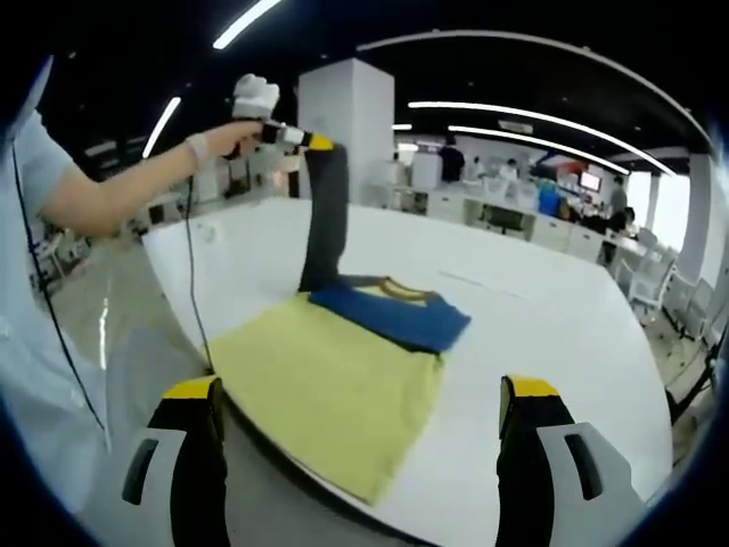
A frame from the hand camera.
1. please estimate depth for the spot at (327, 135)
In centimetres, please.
Roughly 283 cm.
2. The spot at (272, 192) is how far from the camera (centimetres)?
It's roughly 594 cm from the lens.
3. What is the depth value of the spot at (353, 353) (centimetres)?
Its depth is about 37 cm.
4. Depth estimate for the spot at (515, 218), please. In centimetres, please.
I'd say 283 cm.
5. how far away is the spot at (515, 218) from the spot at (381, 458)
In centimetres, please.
Approximately 353 cm.
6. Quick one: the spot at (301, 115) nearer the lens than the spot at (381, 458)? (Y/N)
N
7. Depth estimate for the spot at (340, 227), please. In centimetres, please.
Depth: 47 cm.
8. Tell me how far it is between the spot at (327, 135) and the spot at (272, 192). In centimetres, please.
Around 366 cm, point to point.
